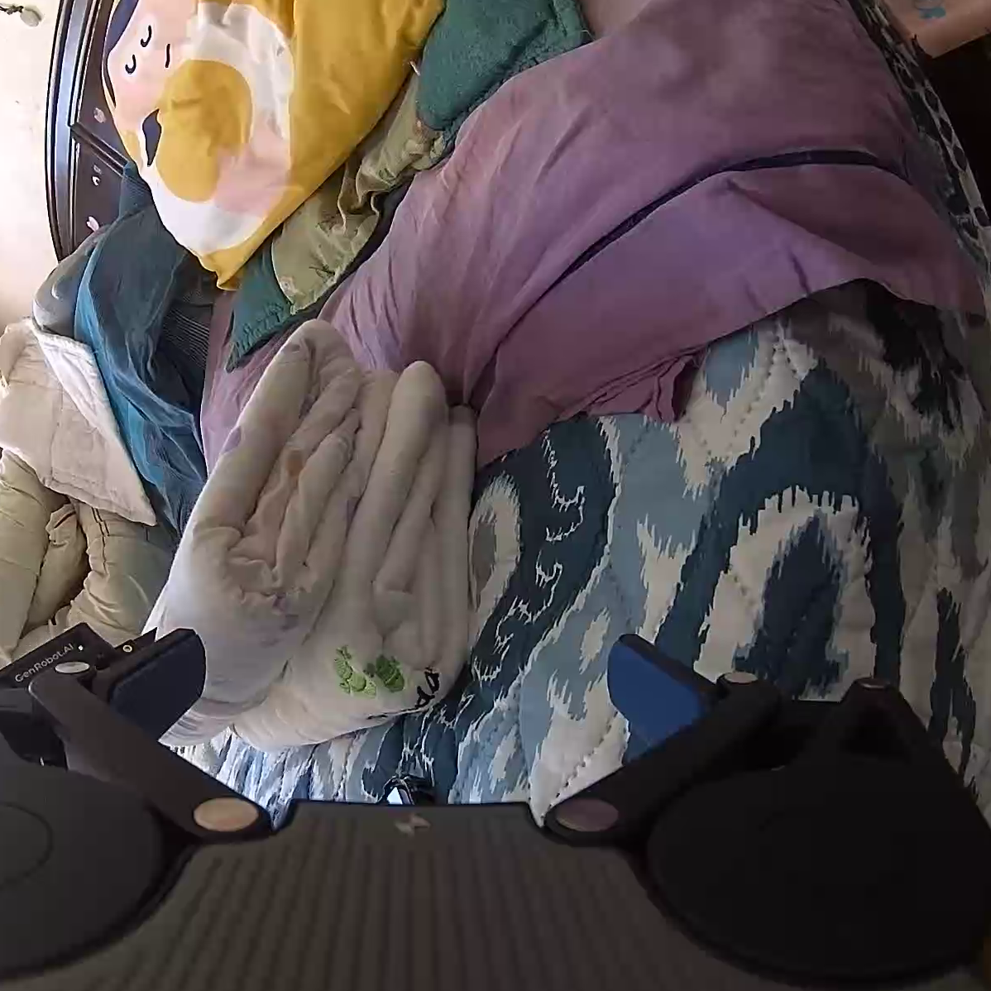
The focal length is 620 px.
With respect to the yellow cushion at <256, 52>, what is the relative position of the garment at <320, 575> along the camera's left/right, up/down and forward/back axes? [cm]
6.6 to the right, 31.4 down, 9.7 back
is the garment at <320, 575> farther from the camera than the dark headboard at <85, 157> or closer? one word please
closer
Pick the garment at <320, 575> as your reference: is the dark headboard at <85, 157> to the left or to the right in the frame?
left
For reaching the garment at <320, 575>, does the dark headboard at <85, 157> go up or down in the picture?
down
